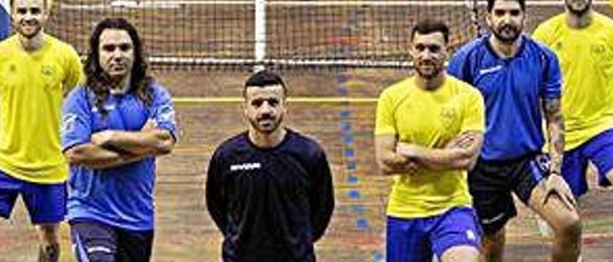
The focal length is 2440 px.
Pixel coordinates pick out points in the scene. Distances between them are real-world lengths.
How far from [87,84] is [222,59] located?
7142mm

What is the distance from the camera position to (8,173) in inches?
555

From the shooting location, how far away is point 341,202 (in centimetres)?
1704

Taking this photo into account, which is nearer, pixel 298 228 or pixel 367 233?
pixel 298 228

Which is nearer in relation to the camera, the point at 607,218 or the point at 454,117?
the point at 454,117

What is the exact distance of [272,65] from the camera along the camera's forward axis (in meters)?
20.3

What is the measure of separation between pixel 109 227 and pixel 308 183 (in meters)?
1.43

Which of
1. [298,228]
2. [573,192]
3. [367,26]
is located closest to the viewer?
[298,228]

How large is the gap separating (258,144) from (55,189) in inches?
88.5

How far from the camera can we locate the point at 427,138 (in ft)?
43.4

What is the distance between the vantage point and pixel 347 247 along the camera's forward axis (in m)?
16.1

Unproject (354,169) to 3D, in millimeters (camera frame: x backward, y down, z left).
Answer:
(-17683, 282, -347)

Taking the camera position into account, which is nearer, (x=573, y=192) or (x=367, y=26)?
(x=573, y=192)

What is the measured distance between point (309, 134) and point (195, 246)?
2396mm

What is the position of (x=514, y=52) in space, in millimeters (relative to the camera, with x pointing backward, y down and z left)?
(-13892, -449, -1181)

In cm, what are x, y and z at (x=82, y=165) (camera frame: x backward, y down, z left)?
(-1322, 19, 121)

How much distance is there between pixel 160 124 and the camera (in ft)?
43.3

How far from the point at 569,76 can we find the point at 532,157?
0.84 m

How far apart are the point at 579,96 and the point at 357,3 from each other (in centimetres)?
740

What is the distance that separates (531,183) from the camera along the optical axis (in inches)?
552

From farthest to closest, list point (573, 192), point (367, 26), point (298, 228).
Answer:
1. point (367, 26)
2. point (573, 192)
3. point (298, 228)

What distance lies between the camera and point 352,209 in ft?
55.4

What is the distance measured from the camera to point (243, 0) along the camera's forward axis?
72.2ft
